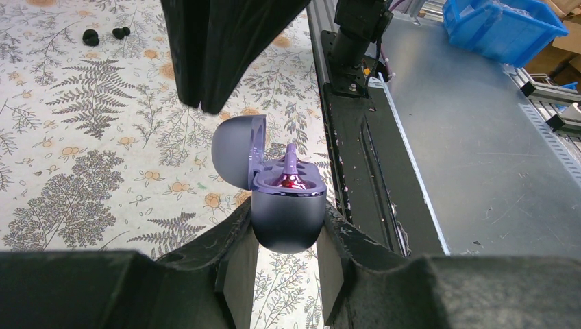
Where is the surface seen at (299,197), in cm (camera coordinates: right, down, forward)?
(0.3, 1.0, 9.7)

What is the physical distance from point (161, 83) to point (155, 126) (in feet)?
0.284

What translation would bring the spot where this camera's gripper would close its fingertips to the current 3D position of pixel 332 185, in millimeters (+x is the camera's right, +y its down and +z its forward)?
(57, 5, 250)

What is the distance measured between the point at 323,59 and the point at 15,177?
0.491 m

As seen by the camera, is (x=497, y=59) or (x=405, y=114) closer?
(x=405, y=114)

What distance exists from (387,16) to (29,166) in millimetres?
516

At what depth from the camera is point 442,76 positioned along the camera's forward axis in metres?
0.643

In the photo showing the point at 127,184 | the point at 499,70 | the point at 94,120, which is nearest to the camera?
the point at 127,184

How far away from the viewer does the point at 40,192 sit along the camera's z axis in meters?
0.303

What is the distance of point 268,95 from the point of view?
0.474m

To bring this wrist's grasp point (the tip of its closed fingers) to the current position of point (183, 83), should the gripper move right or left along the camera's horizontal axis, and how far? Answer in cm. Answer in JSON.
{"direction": "left", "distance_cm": 4.5}

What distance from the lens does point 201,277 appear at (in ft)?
0.179

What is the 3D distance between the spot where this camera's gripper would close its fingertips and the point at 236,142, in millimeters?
58

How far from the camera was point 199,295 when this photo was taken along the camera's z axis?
5.4cm

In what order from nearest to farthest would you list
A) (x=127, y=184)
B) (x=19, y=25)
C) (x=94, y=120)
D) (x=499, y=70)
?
(x=127, y=184)
(x=94, y=120)
(x=19, y=25)
(x=499, y=70)

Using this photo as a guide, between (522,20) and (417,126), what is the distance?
43.3cm

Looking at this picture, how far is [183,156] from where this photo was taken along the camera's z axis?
0.369 m

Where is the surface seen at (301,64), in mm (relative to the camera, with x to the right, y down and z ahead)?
(17, -192, 547)

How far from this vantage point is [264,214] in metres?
0.099

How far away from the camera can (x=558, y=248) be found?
1.389 feet

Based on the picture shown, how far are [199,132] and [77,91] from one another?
0.171 metres

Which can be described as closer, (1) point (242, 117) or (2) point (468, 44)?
(1) point (242, 117)

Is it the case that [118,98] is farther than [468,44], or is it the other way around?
[468,44]

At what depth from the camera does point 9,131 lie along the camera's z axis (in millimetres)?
334

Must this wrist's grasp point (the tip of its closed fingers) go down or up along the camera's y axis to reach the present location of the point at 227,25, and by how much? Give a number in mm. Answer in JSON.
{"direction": "up", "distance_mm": 71}

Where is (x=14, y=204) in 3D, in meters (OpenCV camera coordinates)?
(-0.276, 0.037, 0.290)

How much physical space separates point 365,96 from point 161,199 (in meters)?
0.377
